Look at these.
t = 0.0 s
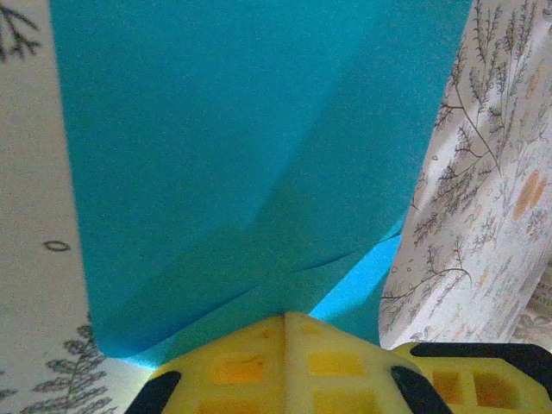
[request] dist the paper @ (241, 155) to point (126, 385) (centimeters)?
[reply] 5.1
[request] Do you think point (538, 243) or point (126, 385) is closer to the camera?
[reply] point (126, 385)
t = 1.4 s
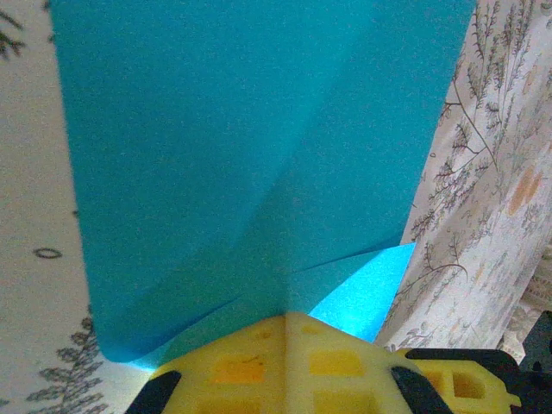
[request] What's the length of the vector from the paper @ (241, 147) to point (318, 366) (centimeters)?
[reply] 5.0
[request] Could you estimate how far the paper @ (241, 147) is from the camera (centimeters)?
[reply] 6.4
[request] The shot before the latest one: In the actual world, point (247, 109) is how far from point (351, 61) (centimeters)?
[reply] 3.0
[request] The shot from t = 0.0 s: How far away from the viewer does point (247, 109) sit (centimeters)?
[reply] 6.2
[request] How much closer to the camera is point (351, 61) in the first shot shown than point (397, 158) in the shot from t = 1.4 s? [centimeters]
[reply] 2.7
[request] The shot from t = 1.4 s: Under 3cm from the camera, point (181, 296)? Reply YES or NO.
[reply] NO
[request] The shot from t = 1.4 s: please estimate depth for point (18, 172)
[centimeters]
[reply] 4.2
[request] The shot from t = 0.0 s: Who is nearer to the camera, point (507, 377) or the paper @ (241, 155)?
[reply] paper @ (241, 155)
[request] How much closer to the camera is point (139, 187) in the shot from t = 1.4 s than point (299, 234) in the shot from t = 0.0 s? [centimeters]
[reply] 3.1
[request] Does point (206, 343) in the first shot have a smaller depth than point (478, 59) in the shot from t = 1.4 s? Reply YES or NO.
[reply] YES
